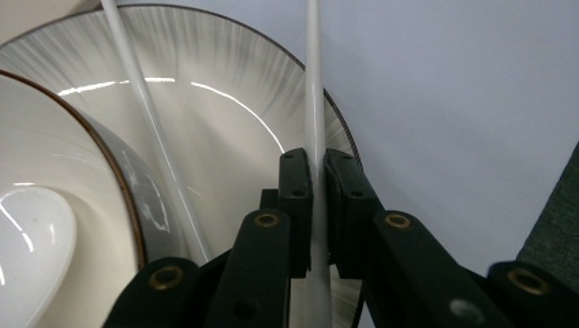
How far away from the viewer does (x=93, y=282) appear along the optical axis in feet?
0.368

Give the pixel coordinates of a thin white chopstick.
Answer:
(313,82)

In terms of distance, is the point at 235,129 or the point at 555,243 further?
the point at 555,243

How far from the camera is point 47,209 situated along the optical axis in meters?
0.107

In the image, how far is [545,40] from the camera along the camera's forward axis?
0.159 meters

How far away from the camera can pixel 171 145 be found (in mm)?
139

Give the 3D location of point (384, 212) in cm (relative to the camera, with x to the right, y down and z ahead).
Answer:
(2.5, 1.2, 7.6)

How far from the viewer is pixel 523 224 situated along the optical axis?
0.445ft

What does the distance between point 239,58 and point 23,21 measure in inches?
5.04

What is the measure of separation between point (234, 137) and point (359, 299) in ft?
0.281

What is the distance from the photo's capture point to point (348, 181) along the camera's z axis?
0.083 metres

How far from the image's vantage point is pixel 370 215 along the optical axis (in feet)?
0.253

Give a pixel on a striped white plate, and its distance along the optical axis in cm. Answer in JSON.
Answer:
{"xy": [226, 75], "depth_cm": 13.6}

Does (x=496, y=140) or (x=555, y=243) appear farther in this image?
(x=555, y=243)

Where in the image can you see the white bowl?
[62,164]

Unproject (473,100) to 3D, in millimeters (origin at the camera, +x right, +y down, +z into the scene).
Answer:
(94, -33, 150)

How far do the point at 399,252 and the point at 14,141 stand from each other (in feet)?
0.387

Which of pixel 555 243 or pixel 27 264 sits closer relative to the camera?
pixel 27 264

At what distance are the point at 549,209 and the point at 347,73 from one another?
3.121ft

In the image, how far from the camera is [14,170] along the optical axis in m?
0.103
